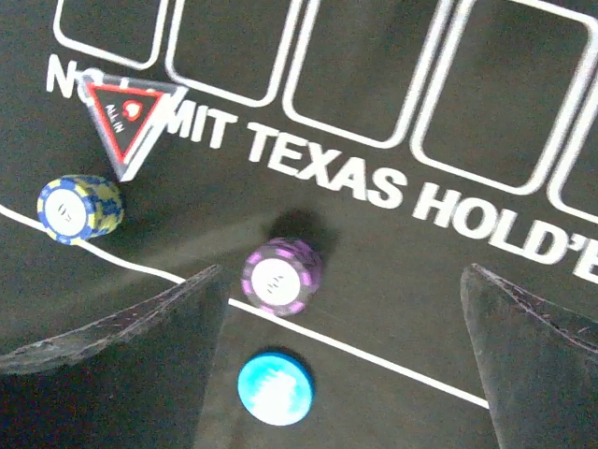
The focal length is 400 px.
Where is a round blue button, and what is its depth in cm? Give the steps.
Position in the image: (275, 388)
Edges: (237, 388), (314, 388)
Apparent size = 314 − 237 = 77 px
Physical size ≈ 5.3 cm
Distance from the camera = focal length × physical size ÷ apparent size = 400 × 5.3 ÷ 77 = 27.5 cm
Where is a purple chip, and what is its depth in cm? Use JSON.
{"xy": [281, 277], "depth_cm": 22.6}
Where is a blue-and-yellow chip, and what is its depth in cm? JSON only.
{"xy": [80, 208], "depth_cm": 23.8}
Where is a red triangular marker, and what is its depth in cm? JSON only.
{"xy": [128, 114], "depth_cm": 24.3}
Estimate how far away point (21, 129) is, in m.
0.269
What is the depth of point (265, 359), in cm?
26.1
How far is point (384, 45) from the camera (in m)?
0.219
